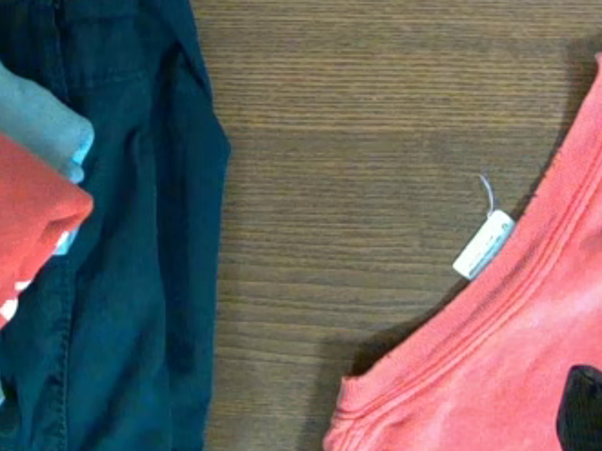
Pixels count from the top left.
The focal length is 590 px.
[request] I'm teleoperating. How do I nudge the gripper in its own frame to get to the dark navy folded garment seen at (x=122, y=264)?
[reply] left by 2.4 in, down by 2.3 in, forward by 5.1 in
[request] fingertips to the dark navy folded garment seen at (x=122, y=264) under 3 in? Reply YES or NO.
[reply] NO
